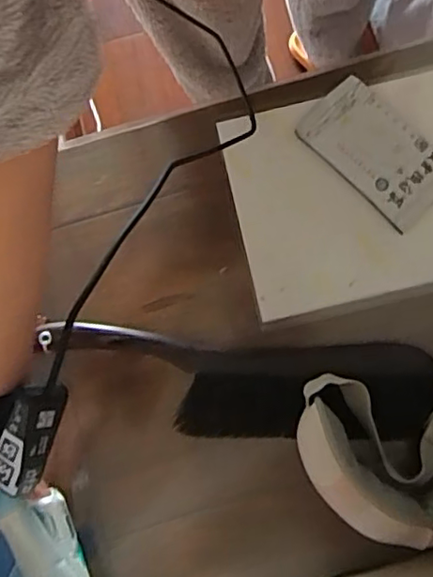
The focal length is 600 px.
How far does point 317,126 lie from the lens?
0.562 metres

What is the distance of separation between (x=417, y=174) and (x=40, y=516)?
44.2 centimetres

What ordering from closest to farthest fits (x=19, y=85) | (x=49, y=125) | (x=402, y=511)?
(x=19, y=85) < (x=49, y=125) < (x=402, y=511)

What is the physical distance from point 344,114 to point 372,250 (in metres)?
0.133

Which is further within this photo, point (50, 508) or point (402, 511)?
point (50, 508)

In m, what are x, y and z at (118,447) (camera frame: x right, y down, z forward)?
(-0.090, 0.147, 0.583)

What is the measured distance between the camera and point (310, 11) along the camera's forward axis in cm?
95.6

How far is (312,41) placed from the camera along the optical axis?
3.460 ft

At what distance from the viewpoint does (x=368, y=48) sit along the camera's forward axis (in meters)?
1.122

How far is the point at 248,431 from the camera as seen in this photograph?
529 mm

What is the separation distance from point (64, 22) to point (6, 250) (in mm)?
148

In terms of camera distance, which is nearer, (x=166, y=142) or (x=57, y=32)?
(x=57, y=32)

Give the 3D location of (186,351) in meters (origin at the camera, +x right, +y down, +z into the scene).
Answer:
(-0.026, 0.056, 0.555)

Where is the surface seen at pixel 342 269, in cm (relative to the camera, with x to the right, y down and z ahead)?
(11.9, -1.8, 55.8)

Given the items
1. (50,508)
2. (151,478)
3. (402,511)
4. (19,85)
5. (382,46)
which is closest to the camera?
(19,85)

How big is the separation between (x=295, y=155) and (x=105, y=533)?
38.4 cm

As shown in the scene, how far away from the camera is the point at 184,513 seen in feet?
1.841

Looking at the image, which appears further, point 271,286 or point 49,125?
point 271,286

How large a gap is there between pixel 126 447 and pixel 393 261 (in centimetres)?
30.5

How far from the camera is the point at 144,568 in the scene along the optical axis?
0.544 metres

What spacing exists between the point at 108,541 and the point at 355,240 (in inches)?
13.68

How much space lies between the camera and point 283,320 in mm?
558

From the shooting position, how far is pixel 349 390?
51.5cm
